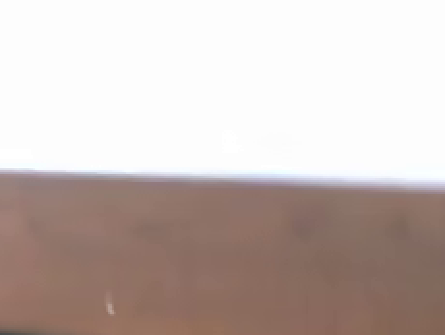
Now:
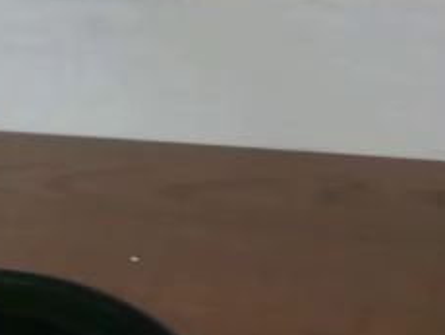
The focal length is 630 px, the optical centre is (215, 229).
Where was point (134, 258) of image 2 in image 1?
[108, 304]
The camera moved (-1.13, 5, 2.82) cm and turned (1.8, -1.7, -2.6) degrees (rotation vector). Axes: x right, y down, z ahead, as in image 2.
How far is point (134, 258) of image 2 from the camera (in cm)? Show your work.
Same point in image 1: (108, 304)
Lens distortion: small
Without the rotation = (108, 304) rotated by (-1.8, 1.7, 2.6) degrees = (123, 319)
Shift in y = 319 − 258 = 61 px
Pixels from centre = 319 − 229 = 90 px
Depth = (focal length × move down − pixels from centre × move ahead) ÷ shift = (630 × 5 − 90 × 2.82) ÷ 61 = (3150 − 253.8) ÷ 61 = 2896.2 ÷ 61 = 47.5 cm
